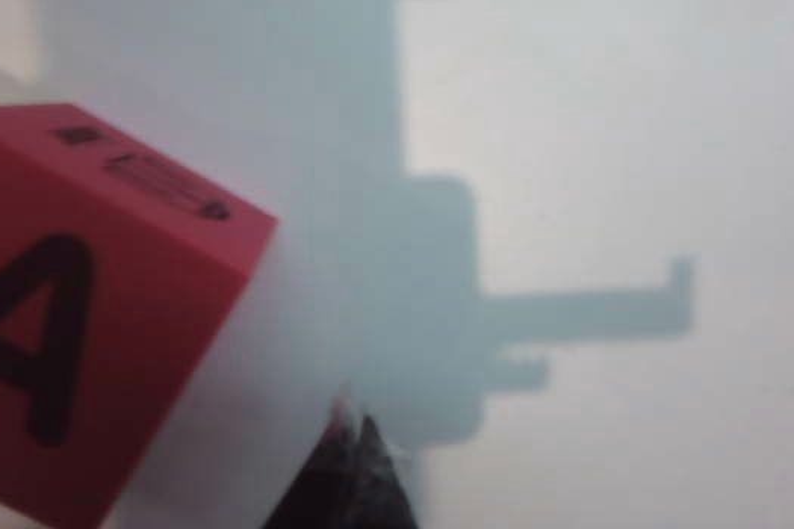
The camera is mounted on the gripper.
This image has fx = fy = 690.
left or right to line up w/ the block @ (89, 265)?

Left

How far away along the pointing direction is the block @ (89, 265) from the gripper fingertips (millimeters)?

18 millimeters

